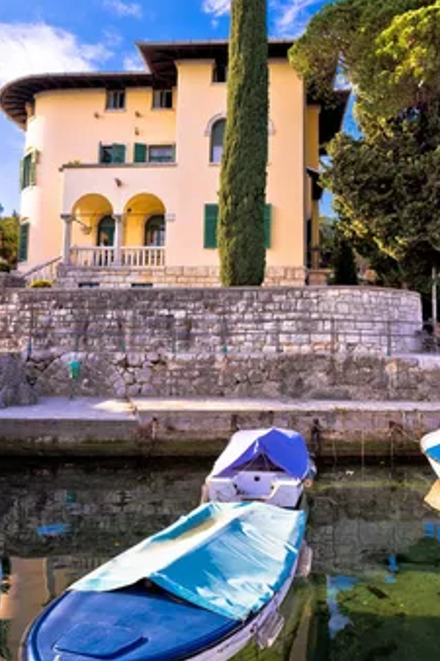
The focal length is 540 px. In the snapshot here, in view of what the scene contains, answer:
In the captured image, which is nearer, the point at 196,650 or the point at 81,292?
the point at 196,650

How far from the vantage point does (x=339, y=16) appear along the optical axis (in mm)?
17286

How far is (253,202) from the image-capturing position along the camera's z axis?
16835 millimetres

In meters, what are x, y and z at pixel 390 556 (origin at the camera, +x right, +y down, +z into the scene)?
(2.38, 3.10, 7.72)

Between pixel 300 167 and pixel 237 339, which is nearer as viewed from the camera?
pixel 237 339

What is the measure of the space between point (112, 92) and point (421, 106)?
514 inches

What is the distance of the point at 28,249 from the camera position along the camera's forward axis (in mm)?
23180

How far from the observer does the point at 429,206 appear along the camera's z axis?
16.8m

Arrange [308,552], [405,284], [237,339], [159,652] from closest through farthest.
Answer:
[159,652] < [308,552] < [237,339] < [405,284]

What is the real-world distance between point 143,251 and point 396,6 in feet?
39.6

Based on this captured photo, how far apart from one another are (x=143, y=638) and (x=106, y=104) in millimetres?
22994

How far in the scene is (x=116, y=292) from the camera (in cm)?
1554

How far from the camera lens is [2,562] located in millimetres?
7692

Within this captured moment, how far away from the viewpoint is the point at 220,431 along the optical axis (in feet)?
40.4

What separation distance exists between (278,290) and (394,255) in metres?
5.43

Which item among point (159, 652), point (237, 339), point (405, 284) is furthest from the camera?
point (405, 284)

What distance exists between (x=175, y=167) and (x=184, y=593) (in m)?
18.9

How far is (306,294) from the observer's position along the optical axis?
14930 millimetres

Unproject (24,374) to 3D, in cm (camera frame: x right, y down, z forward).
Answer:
(-509, 108, 1474)

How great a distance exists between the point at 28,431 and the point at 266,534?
765cm

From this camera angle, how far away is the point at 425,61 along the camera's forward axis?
50.8 feet

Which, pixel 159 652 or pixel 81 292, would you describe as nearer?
pixel 159 652

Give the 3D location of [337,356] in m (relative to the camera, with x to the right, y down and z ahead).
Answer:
(3.22, 0.67, 14.73)
